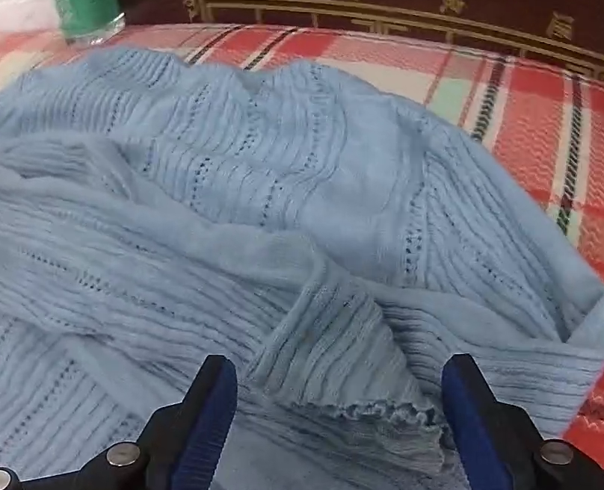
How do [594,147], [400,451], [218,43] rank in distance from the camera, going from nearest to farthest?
[400,451], [594,147], [218,43]

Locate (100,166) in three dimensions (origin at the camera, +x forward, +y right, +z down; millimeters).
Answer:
(212, -100, -38)

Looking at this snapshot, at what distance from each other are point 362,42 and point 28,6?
1.559 feet

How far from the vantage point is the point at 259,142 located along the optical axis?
216 mm

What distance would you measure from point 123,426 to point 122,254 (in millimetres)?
67

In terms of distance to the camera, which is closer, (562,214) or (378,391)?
(378,391)

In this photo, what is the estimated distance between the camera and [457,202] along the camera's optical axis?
0.579 ft

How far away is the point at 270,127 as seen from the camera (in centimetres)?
21.9

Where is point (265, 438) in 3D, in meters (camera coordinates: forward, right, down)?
(0.129, -0.011, 0.057)

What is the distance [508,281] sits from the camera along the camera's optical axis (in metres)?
0.153

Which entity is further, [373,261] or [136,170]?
[136,170]

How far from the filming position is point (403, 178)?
0.613 feet

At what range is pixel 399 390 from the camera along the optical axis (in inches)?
4.96

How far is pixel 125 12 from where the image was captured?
0.400m

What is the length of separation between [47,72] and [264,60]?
6.53 inches

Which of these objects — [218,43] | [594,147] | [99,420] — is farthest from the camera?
[218,43]

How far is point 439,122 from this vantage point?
7.50 inches

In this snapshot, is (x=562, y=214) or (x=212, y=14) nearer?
(x=562, y=214)

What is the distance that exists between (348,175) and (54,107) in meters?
0.203

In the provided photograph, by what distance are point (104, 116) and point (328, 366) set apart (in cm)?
20.2

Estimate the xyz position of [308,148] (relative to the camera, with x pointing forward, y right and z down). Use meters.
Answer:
(0.206, 0.003, -0.044)

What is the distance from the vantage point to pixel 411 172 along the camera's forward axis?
0.188m

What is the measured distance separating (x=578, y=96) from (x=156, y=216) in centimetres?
23.6
